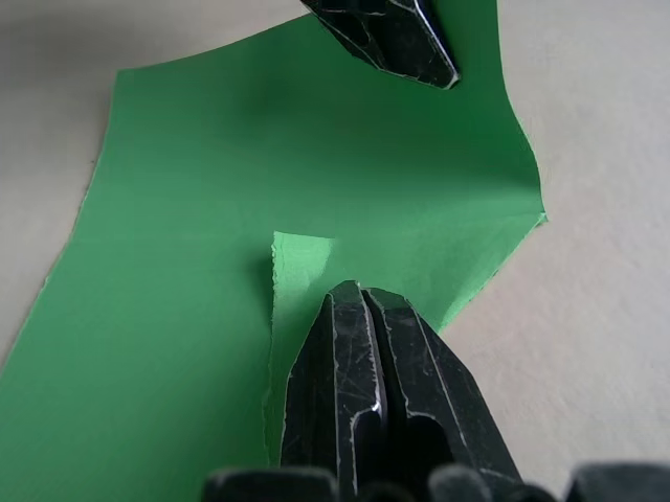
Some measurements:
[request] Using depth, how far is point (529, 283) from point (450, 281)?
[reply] 0.8 inches.
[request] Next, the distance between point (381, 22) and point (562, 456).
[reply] 4.2 inches.
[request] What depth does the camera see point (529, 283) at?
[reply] 4.0 inches.
